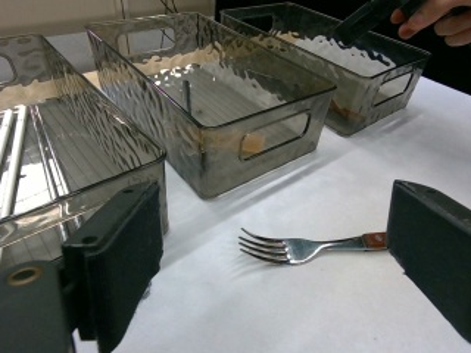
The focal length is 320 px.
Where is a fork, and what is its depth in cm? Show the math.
Location: (290, 250)
Edge pixels: (241, 245), (377, 250)
Size in the image = √((377 - 241)² + (250 - 245)²) = 136 px
Actual size ≈ 10.9 cm
Distance = focal length × actual size / size in the image = 320 × 10.9 / 136 = 25.6 cm
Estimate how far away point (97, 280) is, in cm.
6.3
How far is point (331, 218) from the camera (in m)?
0.281
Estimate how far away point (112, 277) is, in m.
0.066
